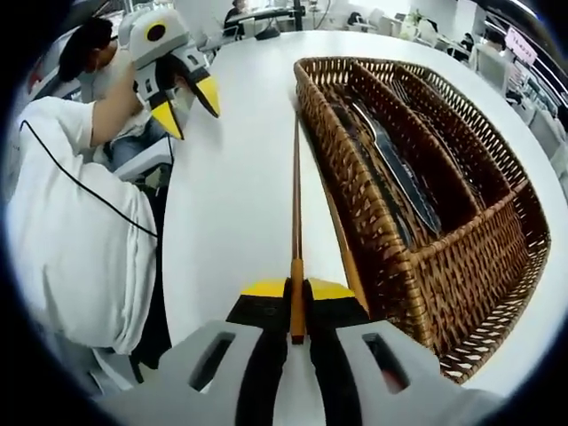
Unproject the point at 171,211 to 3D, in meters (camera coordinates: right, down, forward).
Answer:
(-0.120, 0.014, 0.156)

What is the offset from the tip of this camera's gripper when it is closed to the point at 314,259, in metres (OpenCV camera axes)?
(0.003, -0.011, 0.001)

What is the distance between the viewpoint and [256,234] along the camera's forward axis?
0.463 feet

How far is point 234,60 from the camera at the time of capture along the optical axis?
0.366 metres

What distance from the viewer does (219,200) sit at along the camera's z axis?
159mm

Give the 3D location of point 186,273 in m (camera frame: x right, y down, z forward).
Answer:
(-0.087, 0.062, 0.126)

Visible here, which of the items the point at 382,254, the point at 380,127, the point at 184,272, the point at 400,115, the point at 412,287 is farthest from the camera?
the point at 380,127

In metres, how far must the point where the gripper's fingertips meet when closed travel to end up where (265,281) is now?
0.040

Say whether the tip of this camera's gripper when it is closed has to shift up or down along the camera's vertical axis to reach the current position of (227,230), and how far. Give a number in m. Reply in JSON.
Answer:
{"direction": "up", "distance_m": 0.029}

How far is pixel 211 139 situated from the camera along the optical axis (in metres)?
0.203

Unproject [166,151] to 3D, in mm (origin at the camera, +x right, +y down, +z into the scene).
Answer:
(-277, -100, 331)

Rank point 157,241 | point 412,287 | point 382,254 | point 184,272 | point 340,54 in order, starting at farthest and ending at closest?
1. point 340,54
2. point 157,241
3. point 184,272
4. point 382,254
5. point 412,287

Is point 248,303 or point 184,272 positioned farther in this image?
point 184,272

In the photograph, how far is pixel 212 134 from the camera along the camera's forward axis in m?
0.207

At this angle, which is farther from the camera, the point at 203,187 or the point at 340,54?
the point at 340,54

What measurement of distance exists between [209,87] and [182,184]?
0.348 ft

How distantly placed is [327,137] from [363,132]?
0.057 meters

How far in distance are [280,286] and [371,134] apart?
0.168 meters

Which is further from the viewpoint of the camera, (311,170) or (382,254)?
(311,170)

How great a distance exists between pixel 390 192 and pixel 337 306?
107 millimetres

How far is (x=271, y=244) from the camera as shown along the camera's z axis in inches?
5.37

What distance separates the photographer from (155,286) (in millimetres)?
205

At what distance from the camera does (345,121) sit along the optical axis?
190 millimetres

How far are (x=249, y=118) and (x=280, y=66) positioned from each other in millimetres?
188

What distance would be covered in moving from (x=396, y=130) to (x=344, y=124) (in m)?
0.056

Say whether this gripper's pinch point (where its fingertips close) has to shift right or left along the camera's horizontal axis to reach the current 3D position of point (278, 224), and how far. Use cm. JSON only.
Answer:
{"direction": "left", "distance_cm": 2.4}

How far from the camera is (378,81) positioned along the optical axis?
16.8cm
